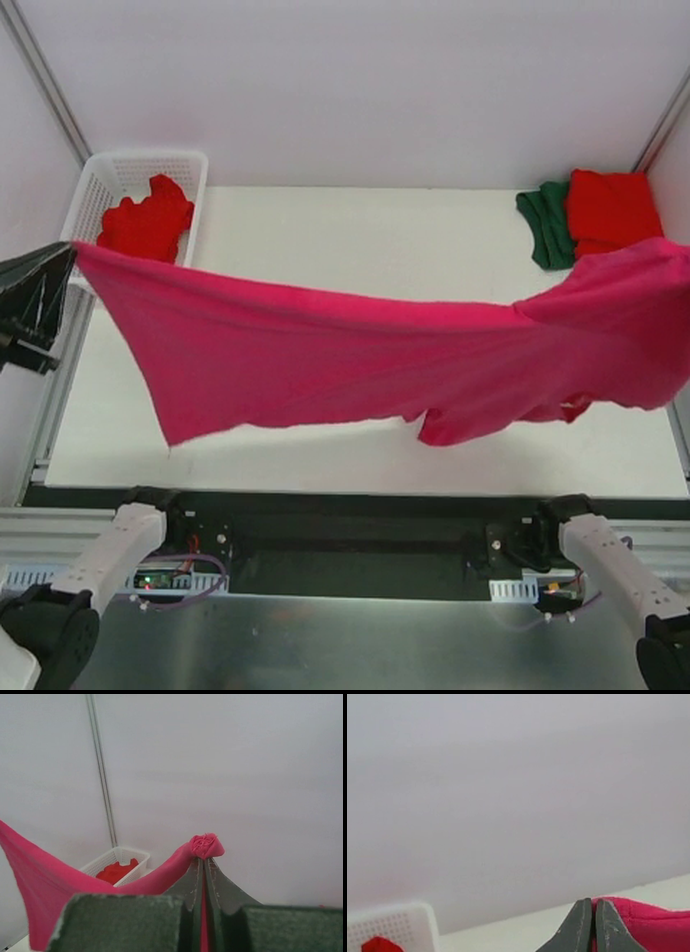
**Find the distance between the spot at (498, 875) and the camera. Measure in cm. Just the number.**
94.4

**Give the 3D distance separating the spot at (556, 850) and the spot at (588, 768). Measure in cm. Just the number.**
18.7

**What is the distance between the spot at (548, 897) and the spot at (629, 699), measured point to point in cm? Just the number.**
45.4

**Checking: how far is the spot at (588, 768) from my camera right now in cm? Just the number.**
87.4

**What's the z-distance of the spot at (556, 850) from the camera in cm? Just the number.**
94.7

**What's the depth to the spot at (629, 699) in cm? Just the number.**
82.4

